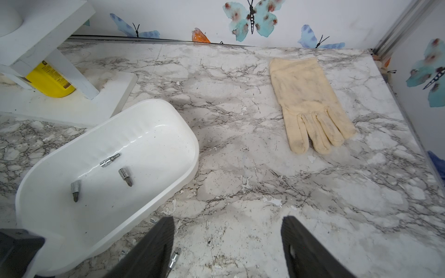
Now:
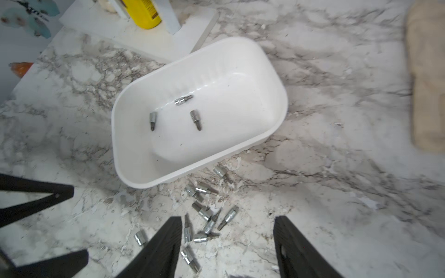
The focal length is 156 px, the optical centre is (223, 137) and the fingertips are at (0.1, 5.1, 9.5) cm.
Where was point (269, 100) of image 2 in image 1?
[191, 142]
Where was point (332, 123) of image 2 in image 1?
[241, 149]
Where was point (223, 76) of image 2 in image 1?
[148, 130]
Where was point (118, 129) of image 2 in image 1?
[27, 213]
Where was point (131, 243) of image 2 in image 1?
out of view
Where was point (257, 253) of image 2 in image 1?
out of view
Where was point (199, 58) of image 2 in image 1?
[119, 121]
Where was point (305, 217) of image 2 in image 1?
[237, 232]
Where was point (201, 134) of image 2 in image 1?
[133, 189]
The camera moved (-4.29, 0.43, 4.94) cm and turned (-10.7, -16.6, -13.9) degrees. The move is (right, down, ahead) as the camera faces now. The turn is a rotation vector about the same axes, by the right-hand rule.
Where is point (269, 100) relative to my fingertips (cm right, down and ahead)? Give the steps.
Same point in image 1: (191, 142)
Lens distortion: small
With the camera's turn undone = (191, 142) rotated by (10.7, 16.6, 13.9) degrees = (240, 111)
Disparity in x = 240 − 269 = -29 px
Pixels from centre = 240 − 223 = 17 px
Depth = (focal length × move right − pixels from centre × move ahead) ÷ disparity = (156 × (-4.29) − 17 × 4.94) ÷ (-29) = (-669.24 − 83.98) ÷ (-29) = -753.22 ÷ (-29) = 26.0 cm
Right of the camera ≈ 7.6 cm
Down from the camera ≈ -5.8 cm
Offset = (right, down, depth) − fingertips = (7.6, -5.8, 26.0) − (0.1, 5.1, 9.5) = (7.5, -10.9, 16.5) cm
Is that point where the fingertips would close? no
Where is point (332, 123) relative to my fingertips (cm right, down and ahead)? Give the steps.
Same point in image 1: (241, 149)
Lens distortion: small
With the camera's turn undone = (241, 149) rotated by (10.7, 16.6, 13.9) degrees = (289, 130)
Disparity in x = 289 − 332 = -43 px
Pixels from centre = 289 − 223 = 66 px
Depth = (focal length × move right − pixels from centre × move ahead) ÷ disparity = (156 × (-4.29) − 66 × 4.94) ÷ (-43) = (-669.24 − 326.04) ÷ (-43) = -995.28 ÷ (-43) = 23.1 cm
Right of the camera = (x − centre x) × depth ÷ focal length = (332 − 223) × 23.1 ÷ 156 = 16.1 cm
Down from the camera = (y − centre y) × depth ÷ focal length = (123 − 137) × 23.1 ÷ 156 = -2.1 cm
Offset = (right, down, depth) − fingertips = (16.1, -2.1, 23.1) − (0.1, 5.1, 9.5) = (16.0, -7.2, 13.6) cm
Is that point where the fingertips would close? no
